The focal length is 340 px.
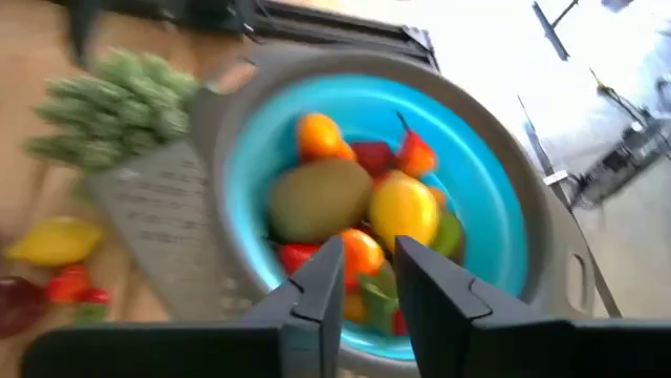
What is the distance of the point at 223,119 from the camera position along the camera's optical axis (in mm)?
172

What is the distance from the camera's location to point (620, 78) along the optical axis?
2.715 metres

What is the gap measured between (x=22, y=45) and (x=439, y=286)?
56.2cm

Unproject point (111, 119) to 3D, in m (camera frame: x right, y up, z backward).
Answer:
(-0.165, 0.050, -0.241)

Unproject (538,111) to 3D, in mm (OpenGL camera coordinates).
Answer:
(1273, 499, -2177)

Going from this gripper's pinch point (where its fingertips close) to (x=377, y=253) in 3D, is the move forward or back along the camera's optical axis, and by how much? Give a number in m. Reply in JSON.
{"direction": "forward", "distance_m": 0.072}

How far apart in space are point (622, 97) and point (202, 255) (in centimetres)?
333.7

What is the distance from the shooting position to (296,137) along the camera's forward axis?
22.7cm

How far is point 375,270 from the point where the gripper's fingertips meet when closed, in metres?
0.071

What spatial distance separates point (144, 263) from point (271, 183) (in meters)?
0.087

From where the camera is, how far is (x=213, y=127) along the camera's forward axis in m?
0.167

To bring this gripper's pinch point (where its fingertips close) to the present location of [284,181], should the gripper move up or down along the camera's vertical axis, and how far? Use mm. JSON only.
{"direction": "up", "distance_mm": 23}

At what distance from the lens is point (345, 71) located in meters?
0.229

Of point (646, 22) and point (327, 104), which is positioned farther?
point (646, 22)

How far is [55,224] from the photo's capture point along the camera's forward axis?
28.6 centimetres

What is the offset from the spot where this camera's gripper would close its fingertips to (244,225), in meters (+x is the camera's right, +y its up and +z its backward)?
(-0.058, 0.001, -0.057)

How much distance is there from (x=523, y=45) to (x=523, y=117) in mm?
832

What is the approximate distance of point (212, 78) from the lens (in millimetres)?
185

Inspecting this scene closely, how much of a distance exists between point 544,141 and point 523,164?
7.022 ft

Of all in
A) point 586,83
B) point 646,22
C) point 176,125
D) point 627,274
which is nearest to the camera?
point 176,125

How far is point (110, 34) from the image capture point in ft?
1.476

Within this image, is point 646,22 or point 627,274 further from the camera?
point 646,22

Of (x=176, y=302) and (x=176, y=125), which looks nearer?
(x=176, y=302)

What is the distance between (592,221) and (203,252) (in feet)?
6.904

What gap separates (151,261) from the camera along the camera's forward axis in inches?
7.77

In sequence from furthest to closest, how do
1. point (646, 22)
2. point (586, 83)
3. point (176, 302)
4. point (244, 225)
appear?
point (646, 22) > point (586, 83) > point (176, 302) > point (244, 225)

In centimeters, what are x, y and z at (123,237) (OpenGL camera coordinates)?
(-13.0, -2.9, -20.0)
